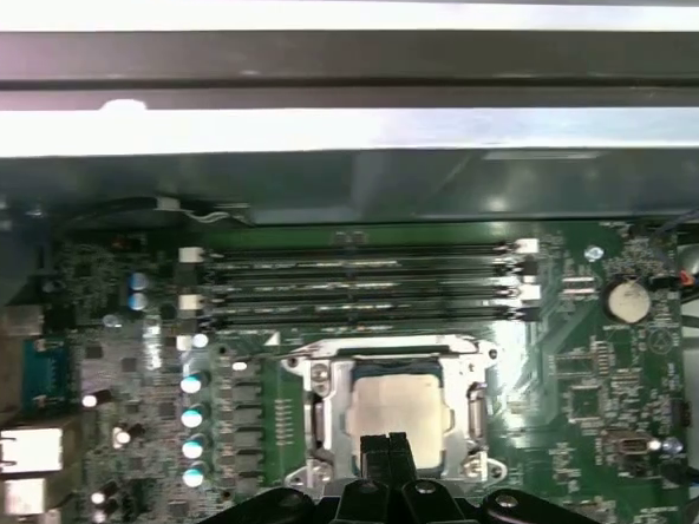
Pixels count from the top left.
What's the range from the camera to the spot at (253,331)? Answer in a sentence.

The depth is 21.7cm.

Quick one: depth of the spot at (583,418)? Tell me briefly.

Close to 22.0cm.

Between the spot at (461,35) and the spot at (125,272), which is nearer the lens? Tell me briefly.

The spot at (461,35).

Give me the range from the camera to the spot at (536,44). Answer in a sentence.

It's about 7.2cm away.

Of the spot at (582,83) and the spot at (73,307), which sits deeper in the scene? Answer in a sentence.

The spot at (73,307) sits farther back.

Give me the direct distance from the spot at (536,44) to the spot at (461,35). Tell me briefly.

Around 1.2cm, point to point.

